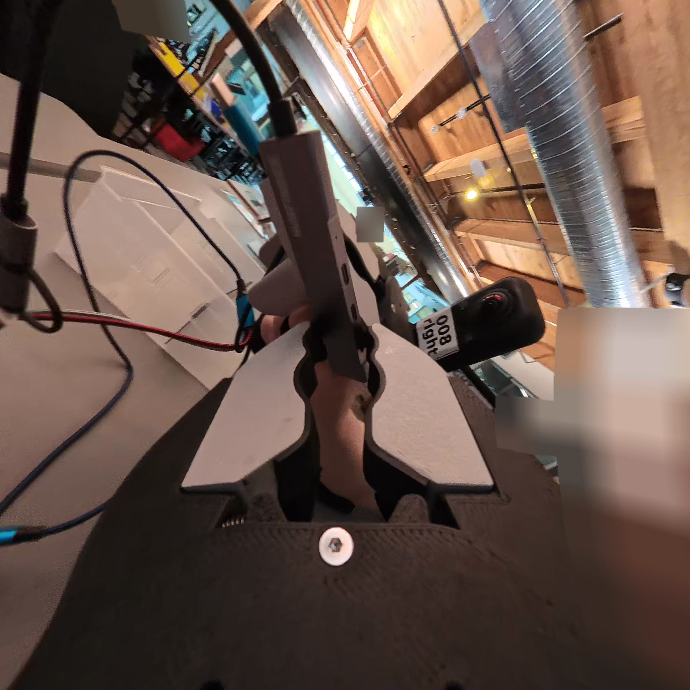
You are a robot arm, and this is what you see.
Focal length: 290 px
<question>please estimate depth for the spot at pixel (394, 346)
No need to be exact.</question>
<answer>11 cm.</answer>
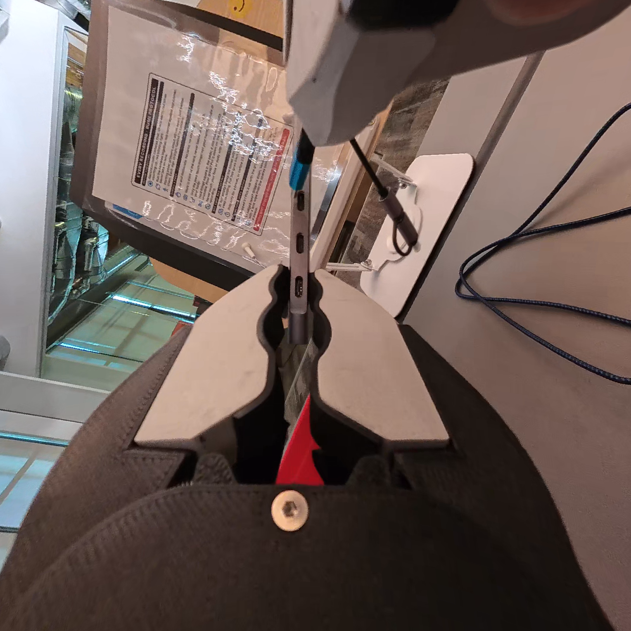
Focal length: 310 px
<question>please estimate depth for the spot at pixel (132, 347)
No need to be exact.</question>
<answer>433 cm.</answer>
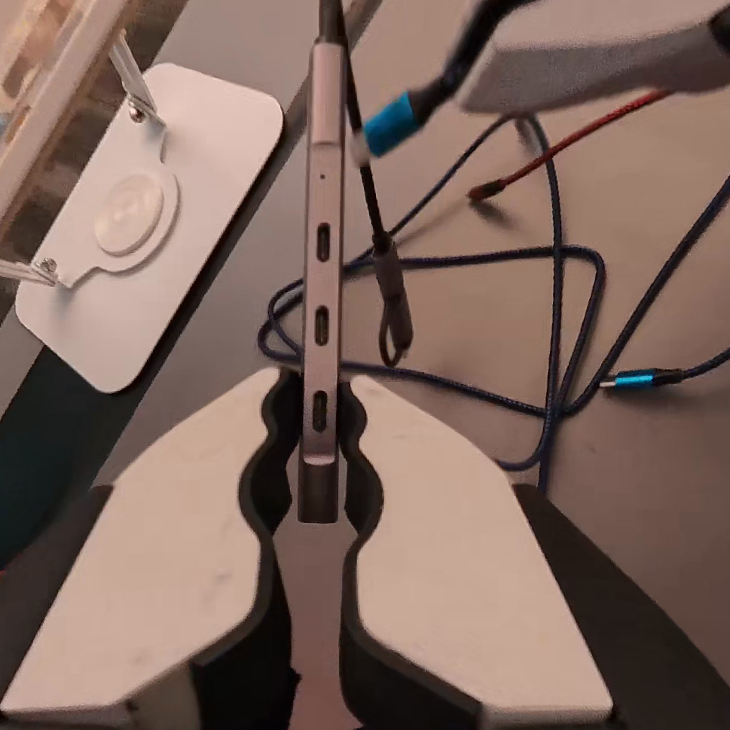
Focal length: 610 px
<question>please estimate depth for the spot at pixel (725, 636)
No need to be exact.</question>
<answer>23 cm.</answer>
